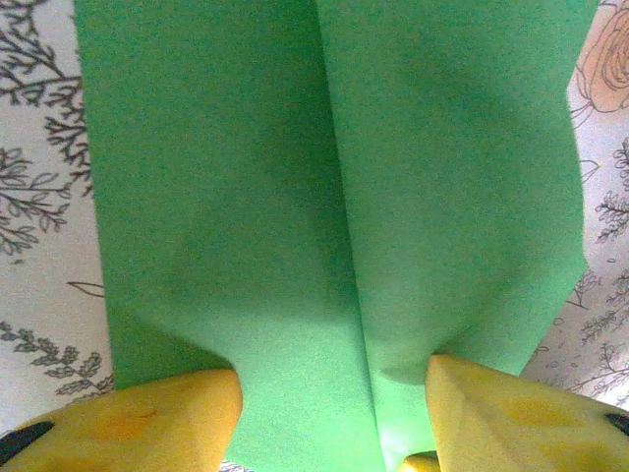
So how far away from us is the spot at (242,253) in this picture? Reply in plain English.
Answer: The photo places the spot at (242,253) at a depth of 7.8 centimetres.
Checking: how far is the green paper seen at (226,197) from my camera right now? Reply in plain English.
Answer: The green paper seen at (226,197) lies at roughly 7.2 centimetres from the camera.
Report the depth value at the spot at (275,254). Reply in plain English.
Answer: Seen from the camera, the spot at (275,254) lies at a depth of 8.1 centimetres.
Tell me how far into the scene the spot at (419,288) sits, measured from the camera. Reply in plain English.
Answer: The estimated depth of the spot at (419,288) from the camera is 9.5 centimetres.
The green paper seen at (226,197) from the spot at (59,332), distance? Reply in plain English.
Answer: Measured in 3D, the distance from the green paper seen at (226,197) to the spot at (59,332) is 4.0 centimetres.
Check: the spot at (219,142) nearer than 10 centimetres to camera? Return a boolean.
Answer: true
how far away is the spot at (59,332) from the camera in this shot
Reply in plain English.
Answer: Seen from the camera, the spot at (59,332) lies at a depth of 7.0 centimetres.
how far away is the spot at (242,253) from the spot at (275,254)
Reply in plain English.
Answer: A straight line from the spot at (275,254) to the spot at (242,253) would be 0.7 centimetres long.
